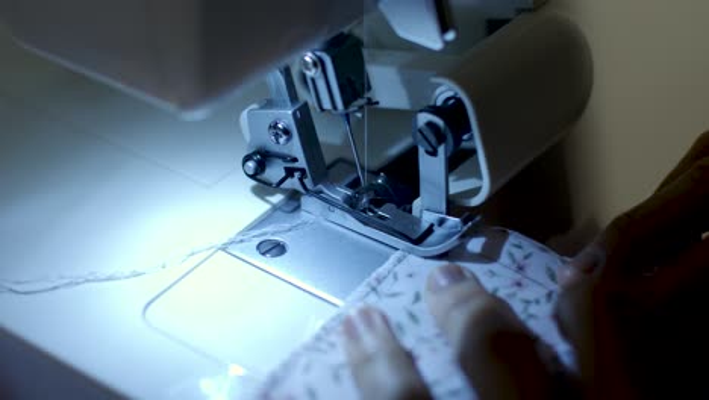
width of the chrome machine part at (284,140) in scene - 2.0 centimetres
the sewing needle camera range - 39.1 centimetres
